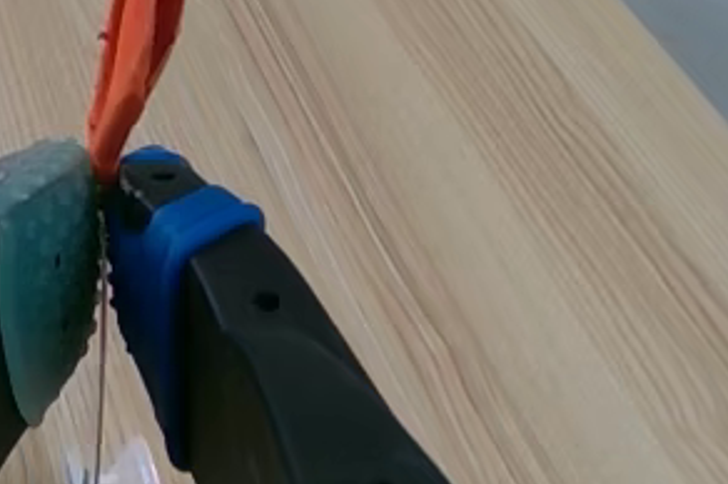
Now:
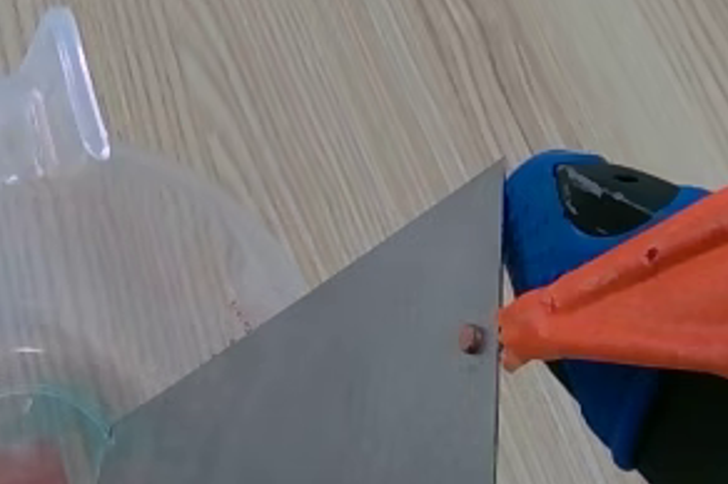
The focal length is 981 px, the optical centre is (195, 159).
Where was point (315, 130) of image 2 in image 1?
hidden
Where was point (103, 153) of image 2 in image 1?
out of view
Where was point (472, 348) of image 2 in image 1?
on the gripper
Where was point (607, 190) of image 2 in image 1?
on the gripper
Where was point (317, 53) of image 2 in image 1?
hidden
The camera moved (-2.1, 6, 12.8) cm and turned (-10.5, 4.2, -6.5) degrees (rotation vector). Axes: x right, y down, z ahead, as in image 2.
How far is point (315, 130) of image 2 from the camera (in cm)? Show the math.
In image 1: hidden, so can't triangulate
Estimated depth ~ 30.0 cm
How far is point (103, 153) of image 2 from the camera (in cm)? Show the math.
In image 1: out of view, so can't triangulate
Estimated depth ~ 18.3 cm
